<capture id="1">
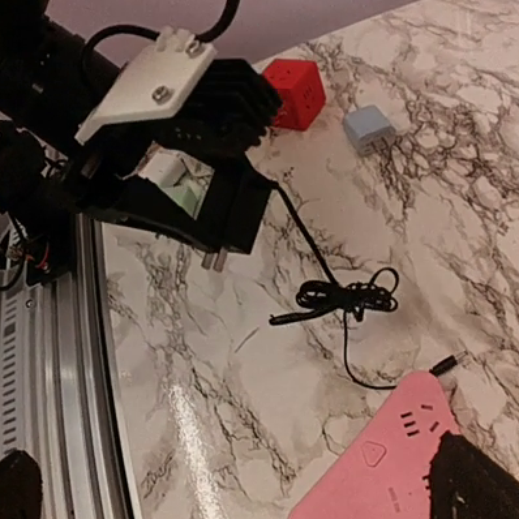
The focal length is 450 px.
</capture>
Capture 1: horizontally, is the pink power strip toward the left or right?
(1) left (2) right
2
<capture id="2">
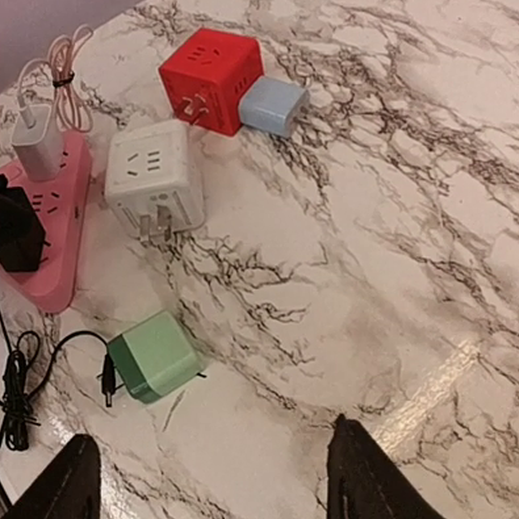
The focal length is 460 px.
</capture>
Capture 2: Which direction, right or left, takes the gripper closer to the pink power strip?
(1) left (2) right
1
